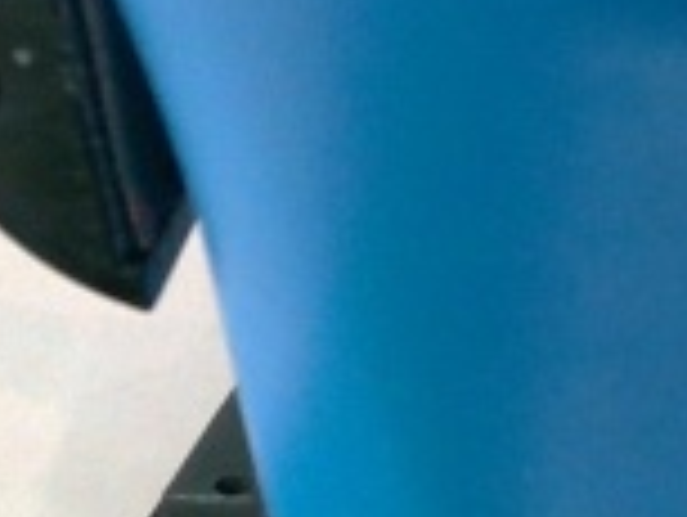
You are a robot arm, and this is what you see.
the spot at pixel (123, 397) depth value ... 38.6 cm
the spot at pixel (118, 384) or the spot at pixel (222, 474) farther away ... The spot at pixel (118, 384)
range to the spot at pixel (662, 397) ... 4.3 cm
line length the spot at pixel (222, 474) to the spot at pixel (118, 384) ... 31.3 cm
